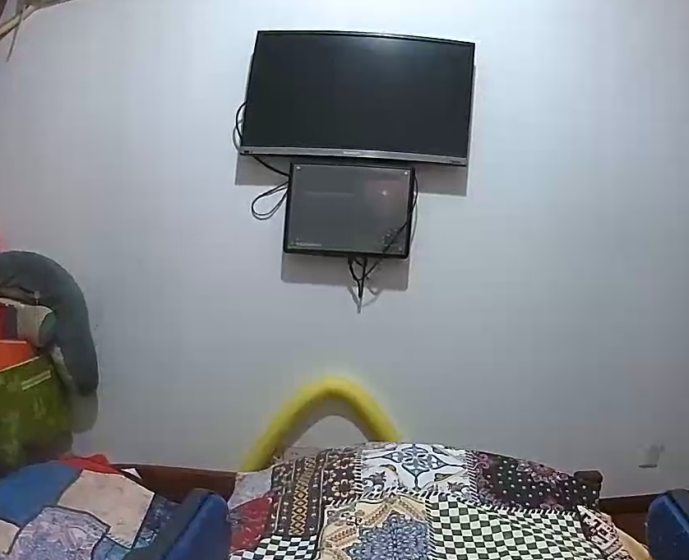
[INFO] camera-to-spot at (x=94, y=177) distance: 1.7m.
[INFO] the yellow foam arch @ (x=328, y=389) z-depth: 1.7m.
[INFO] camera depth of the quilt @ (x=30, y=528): 0.8m.
